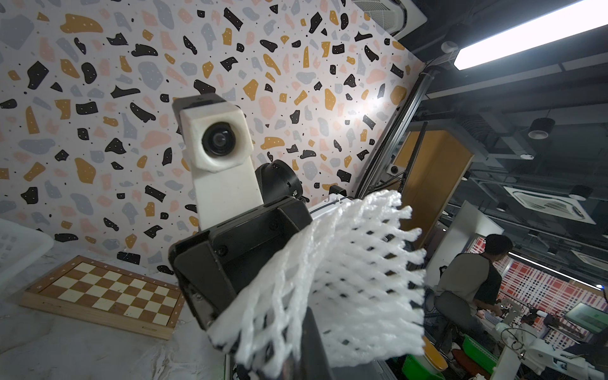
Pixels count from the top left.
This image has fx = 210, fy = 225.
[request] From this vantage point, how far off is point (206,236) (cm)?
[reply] 13.3
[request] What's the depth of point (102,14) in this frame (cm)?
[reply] 48.8
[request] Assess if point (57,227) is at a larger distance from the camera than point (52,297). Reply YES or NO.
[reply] YES
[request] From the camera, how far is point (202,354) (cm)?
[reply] 43.4
